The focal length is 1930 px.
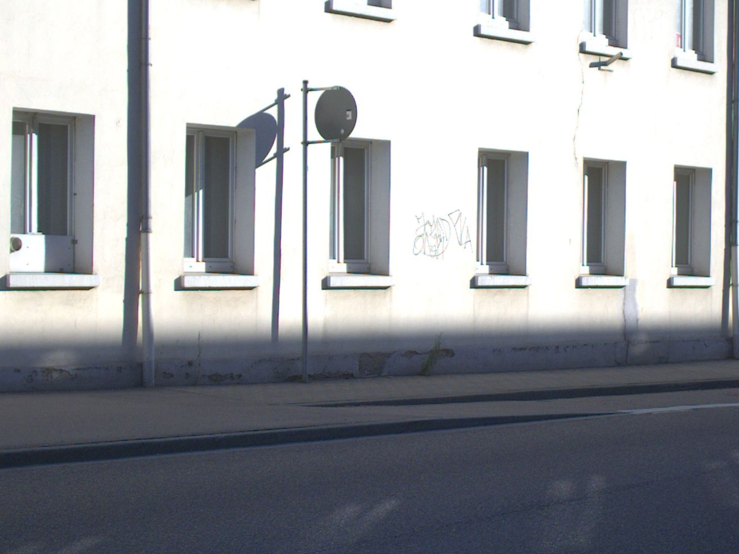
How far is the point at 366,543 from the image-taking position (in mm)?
10378

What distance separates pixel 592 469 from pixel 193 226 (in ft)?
21.4

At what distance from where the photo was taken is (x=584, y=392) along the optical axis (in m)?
21.4

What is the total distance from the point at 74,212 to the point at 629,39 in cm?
956

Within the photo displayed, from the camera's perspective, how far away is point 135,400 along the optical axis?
17779 millimetres

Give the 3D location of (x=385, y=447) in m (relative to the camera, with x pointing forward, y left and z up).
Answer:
(15.16, -0.12, -1.32)

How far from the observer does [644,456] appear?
49.3 ft

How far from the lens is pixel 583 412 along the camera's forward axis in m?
18.7

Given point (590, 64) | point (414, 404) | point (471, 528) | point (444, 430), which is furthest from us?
point (590, 64)

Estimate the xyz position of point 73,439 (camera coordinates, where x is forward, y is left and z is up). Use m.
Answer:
(14.15, 2.16, -1.17)

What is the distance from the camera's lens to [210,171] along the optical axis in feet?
66.3

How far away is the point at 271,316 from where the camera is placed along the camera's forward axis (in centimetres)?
2049

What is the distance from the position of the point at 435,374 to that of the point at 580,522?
36.0 feet

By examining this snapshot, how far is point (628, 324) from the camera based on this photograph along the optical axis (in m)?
25.6

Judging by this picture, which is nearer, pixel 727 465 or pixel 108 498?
pixel 108 498

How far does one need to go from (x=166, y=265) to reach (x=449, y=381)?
4.15m

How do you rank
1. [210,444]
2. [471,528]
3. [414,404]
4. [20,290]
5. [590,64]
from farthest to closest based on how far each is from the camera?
[590,64] → [414,404] → [20,290] → [210,444] → [471,528]

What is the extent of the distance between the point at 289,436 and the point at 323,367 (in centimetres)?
581

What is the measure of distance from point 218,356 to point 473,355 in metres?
4.19

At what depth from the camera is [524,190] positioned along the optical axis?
79.6ft

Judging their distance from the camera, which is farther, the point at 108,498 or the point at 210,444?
the point at 210,444

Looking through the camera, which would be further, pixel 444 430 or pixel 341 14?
pixel 341 14

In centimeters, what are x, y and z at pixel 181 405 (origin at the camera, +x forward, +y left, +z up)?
(1720, 167, -113)
